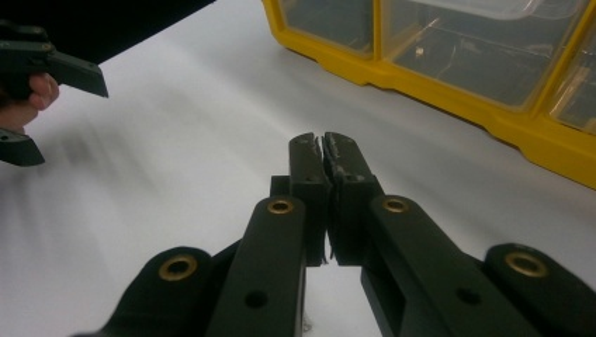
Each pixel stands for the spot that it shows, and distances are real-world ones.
The distance separating the point at x=595, y=221 and the point at x=149, y=225 is roughly 28.4 cm.
As the crow flies, the point at x=574, y=212 to the point at x=373, y=97 is 15.8 cm.
Relative to the camera, the point at x=41, y=93 sits at a depth of 23.4 cm.
From where the picture was taken, the point at x=595, y=221 is about 16.7 cm away.
In camera coordinates, the point at x=356, y=131 has a depth of 24.7 cm.
The point at x=149, y=225 is at a depth of 23.2 cm.
Between the point at x=41, y=93 and the point at x=385, y=44, the distance is 27.1 cm.
Compared with the point at x=574, y=212, the point at x=385, y=44 is farther from the lens by 6.9 cm.
